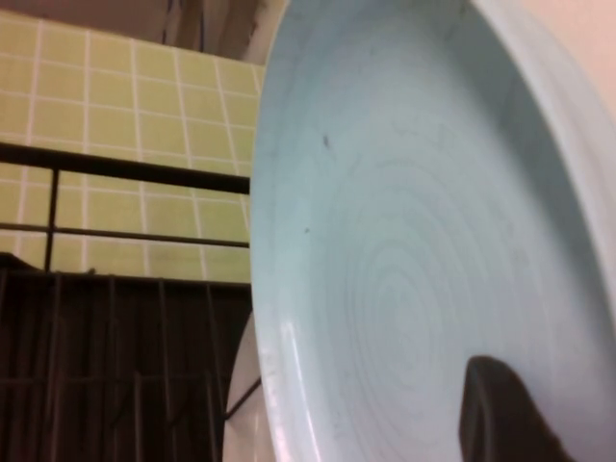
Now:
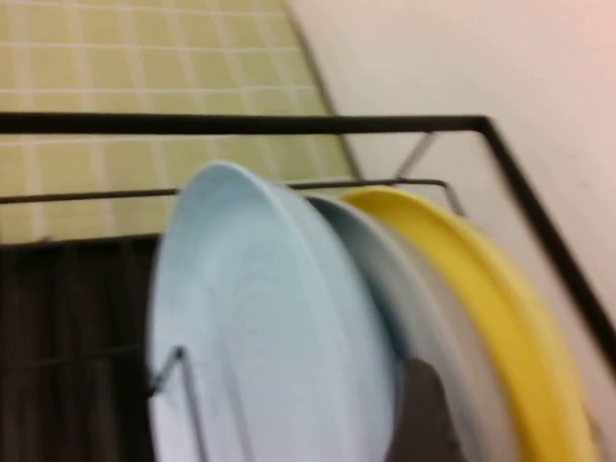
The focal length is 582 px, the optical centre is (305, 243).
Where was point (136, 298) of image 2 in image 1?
[164, 336]
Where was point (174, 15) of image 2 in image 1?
[229, 94]
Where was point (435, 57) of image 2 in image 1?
hidden
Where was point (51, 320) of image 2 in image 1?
[86, 345]
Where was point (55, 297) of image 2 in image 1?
[92, 326]
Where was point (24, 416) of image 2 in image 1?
[49, 430]
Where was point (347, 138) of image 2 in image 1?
hidden
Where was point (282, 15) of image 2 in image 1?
hidden
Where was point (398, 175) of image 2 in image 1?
hidden
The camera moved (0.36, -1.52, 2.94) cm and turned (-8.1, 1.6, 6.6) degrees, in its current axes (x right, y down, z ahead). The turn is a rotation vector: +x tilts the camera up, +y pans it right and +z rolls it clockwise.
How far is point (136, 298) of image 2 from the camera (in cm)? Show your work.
In image 1: (164, 336)
Lens distortion: small
Without the rotation = (164, 336) rotated by (8.1, -1.6, -6.6) degrees = (156, 270)
Disparity in y = 270 - 298 = -28 px
Pixels from centre = 270 - 243 = 27 px
Depth = (focal length * move down - pixels from centre * move ahead) / disparity = (582 * (-1.52) - 27 * 2.94) / (-28) = (-884.64 - 79.38) / (-28) = -964.02 / (-28) = 34.4 cm
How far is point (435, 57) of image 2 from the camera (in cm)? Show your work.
In image 1: hidden, so can't triangulate
Estimated depth ≈ 46.4 cm
